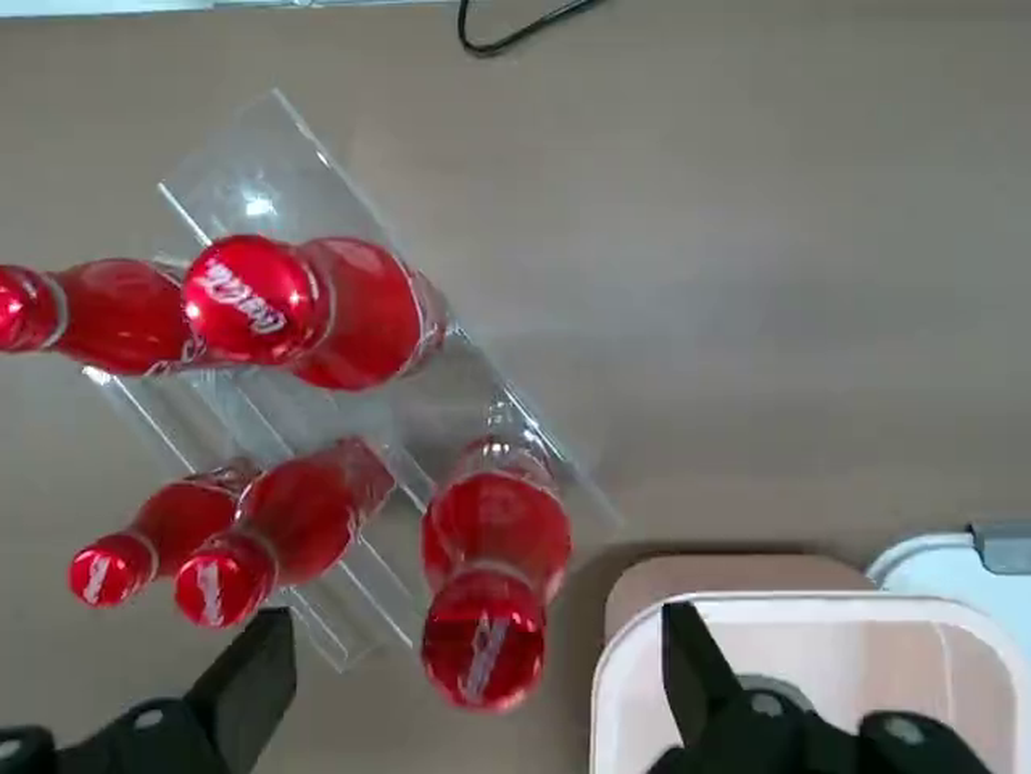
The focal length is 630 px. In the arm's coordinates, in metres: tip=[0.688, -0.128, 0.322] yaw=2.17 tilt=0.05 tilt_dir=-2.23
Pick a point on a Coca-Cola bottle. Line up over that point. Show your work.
Coca-Cola bottle: pixel (484, 589)
Going straight down, the gripper lands at: (483, 608)
Offset right in the picture ≈ 0.002 m
Offset up in the picture ≈ 0.011 m
Picture right, in the arm's axes = (cos(yaw), sin(yaw)) = (cos(2.17), sin(2.17)) = (-0.564, 0.826)
Picture up, in the arm's axes = (-sin(yaw), cos(yaw)) = (-0.826, -0.564)
Move = offset right · picture right + offset up · picture up = 0.002 · (-0.564, 0.826) + 0.011 · (-0.826, -0.564) = (-0.010, -0.005) m
Target = tip + move = (0.688, -0.128) + (-0.010, -0.005) = (0.678, -0.133) m
Distance to move = √((-0.010)² + (-0.005)²) = 0.011 m
Already lined up (within 0.02 m)? 0.011 < 0.02, so yes
